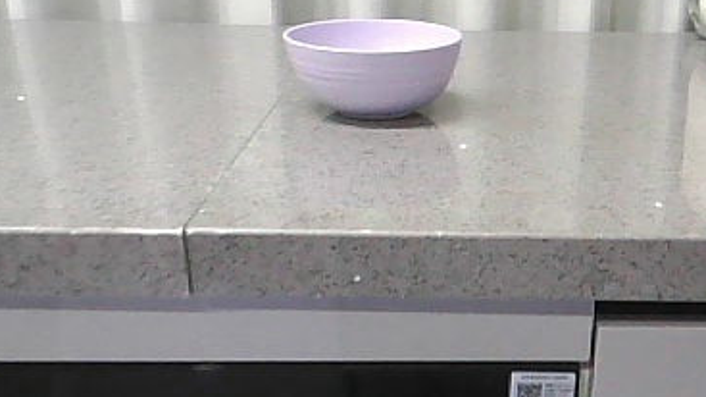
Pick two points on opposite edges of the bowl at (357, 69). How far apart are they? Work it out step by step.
Real span ≈ 11.4 cm
Opposite edges: (295, 69), (453, 69)
Span in the image = 453 - 295 = 158 px
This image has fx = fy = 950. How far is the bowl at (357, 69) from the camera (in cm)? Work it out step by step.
Distance = focal length · real span / span in the image = 950 · 11.4 / 158 = 68.5 cm
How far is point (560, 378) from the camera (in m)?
0.568
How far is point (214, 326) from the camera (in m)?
0.543
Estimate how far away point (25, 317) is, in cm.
53.6
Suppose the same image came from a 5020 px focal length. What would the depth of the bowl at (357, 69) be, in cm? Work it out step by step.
Distance = focal length · real span / span in the image = 5020 · 11.4 / 158 = 362.2 cm
